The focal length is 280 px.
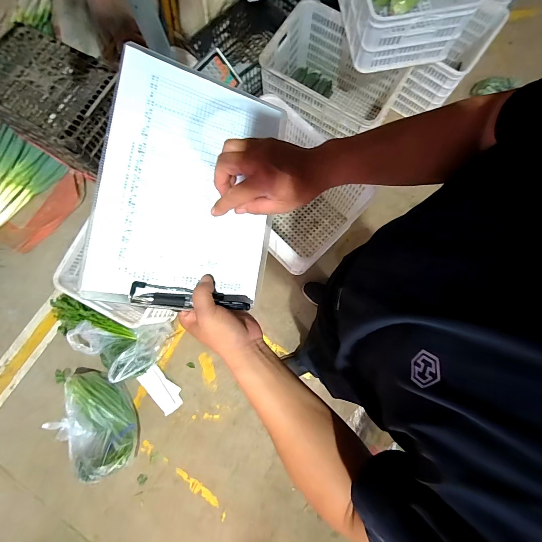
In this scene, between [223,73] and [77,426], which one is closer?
[223,73]

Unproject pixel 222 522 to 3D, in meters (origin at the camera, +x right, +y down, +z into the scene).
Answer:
(-0.210, 1.087, 1.226)

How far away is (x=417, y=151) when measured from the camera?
0.368 meters

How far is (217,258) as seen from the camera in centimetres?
38.6

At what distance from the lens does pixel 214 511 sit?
1.239 meters

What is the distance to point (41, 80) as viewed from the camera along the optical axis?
97.7 cm

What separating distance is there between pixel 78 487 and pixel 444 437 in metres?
1.617

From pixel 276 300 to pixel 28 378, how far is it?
1215 mm

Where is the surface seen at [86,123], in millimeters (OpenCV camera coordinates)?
(-627, -504, 968)

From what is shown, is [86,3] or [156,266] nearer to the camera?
[156,266]

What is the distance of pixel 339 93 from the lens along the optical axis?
1481 mm

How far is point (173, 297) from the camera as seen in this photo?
357 mm

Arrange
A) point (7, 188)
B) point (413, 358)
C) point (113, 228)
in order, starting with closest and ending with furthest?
point (413, 358) < point (113, 228) < point (7, 188)

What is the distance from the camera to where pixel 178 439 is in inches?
51.06

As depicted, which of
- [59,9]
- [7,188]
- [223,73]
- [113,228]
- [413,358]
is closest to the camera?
[413,358]

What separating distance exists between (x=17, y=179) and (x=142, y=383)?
1.184 m

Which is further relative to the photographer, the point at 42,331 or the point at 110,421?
the point at 42,331

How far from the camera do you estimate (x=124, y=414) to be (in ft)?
4.113

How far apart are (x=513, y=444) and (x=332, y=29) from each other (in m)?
1.632

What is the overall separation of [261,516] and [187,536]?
320 millimetres

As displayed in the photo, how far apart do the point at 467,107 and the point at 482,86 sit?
4.974ft

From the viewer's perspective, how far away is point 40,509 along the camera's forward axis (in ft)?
4.694

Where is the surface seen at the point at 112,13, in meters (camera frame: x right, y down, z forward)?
(-0.681, -1.107, 1.224)
